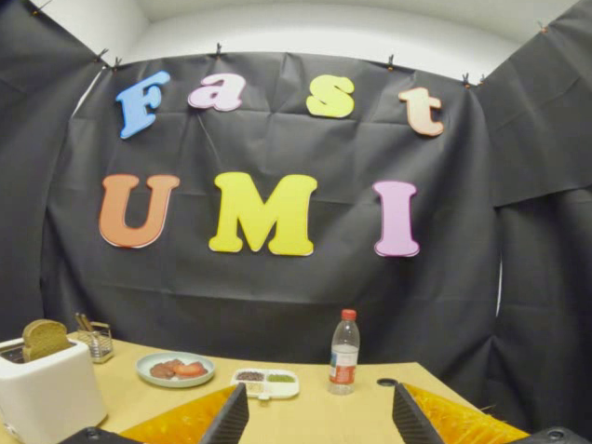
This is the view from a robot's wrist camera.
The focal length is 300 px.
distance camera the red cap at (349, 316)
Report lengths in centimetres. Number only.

62.7

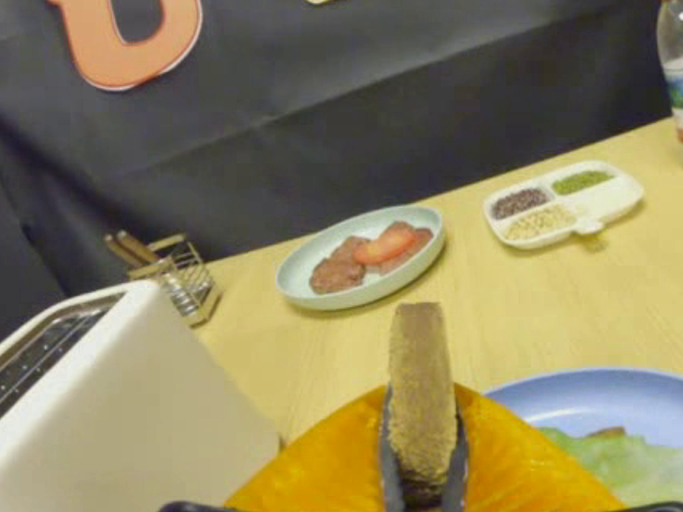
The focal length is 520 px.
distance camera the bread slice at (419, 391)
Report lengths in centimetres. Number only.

12.5

